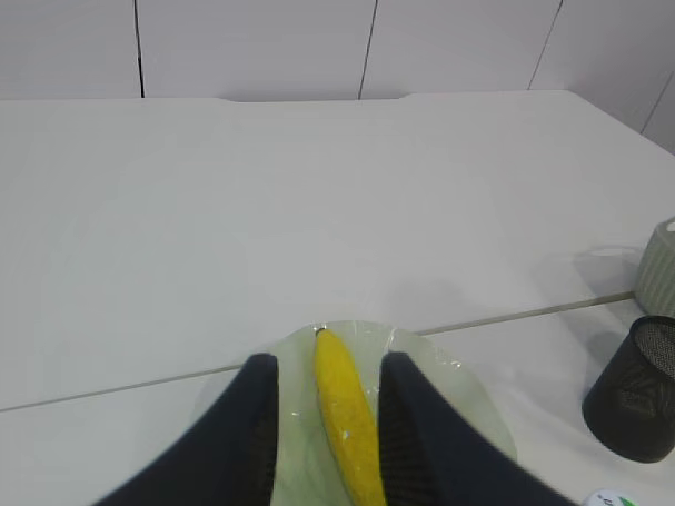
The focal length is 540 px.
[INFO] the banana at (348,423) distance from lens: 43.8 centimeters
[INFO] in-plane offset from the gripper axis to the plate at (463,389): right by 11.8 centimeters, then down by 20.8 centimeters
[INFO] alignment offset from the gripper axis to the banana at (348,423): right by 1.8 centimeters, then down by 21.4 centimeters
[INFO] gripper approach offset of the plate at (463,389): 29.5 centimeters
